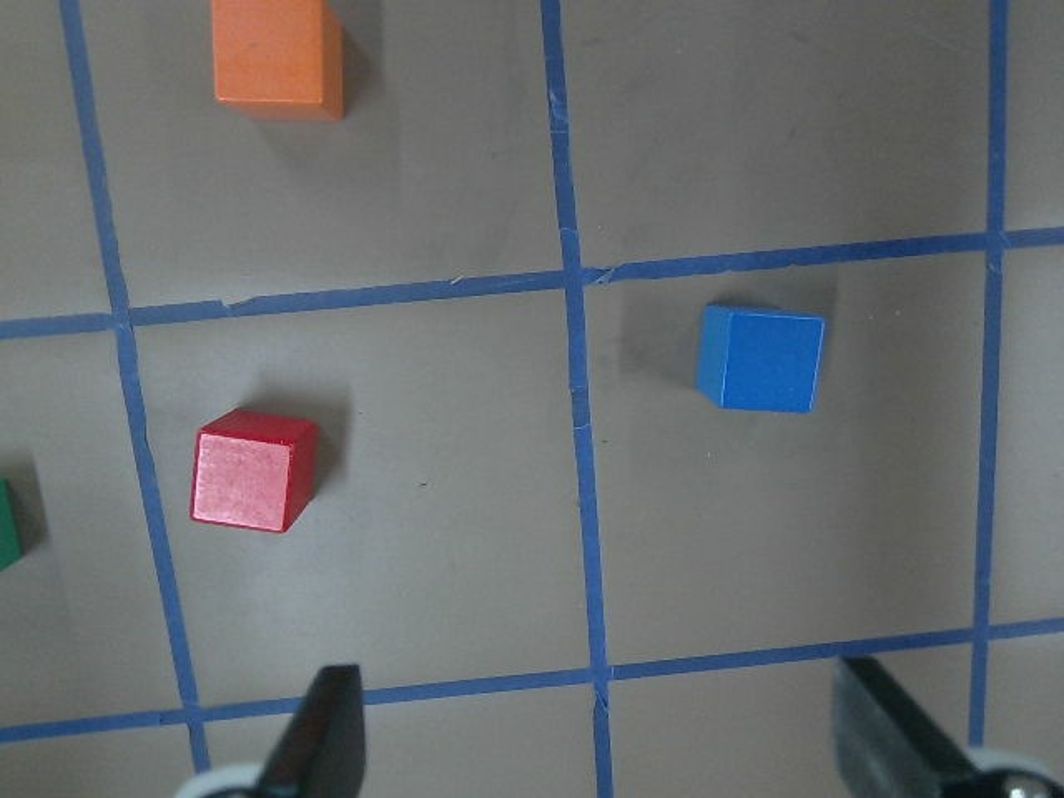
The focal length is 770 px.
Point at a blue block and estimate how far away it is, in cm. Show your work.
Location: (758, 356)
Edge pixels: (701, 354), (818, 366)
Apparent size = √((818 − 701)² + (366 − 354)²) = 118 px
True size ≈ 6.1 cm
Distance = focal length × true size ÷ apparent size = 770 × 6.1 ÷ 118 = 39.8 cm
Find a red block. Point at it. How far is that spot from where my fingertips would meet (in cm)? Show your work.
Where the fingertips would meet: pixel (592, 677), depth ≈ 16.0 cm
Red block: pixel (253, 474), depth ≈ 38.4 cm
Forward = object depth − fingertip depth = 38.4 − 16.0 = 22.4 cm
Right of the fingertips ≈ -15.2 cm
Down from the fingertips ≈ -2.0 cm
Straight-line distance = √(forward² + right² + down²) = √(22.4² + (-15.2)² + (-2.0)²) = 27.1 cm
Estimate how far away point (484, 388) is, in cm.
43.2
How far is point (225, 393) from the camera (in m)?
0.427
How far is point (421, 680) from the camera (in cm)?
46.5
